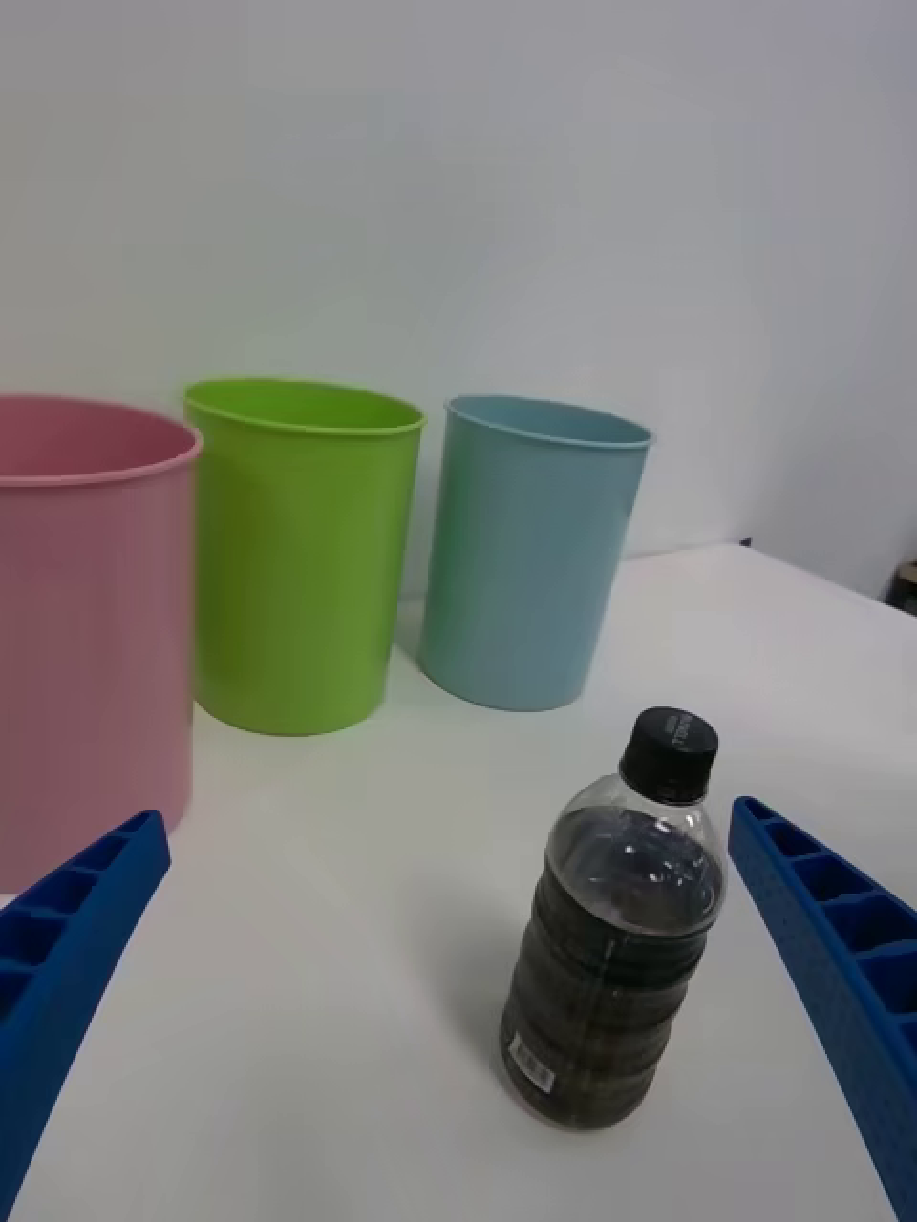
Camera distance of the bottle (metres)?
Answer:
The depth of the bottle is 0.268 m.
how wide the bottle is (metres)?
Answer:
To fit around the bottle, the fingers should spread 0.065 m.
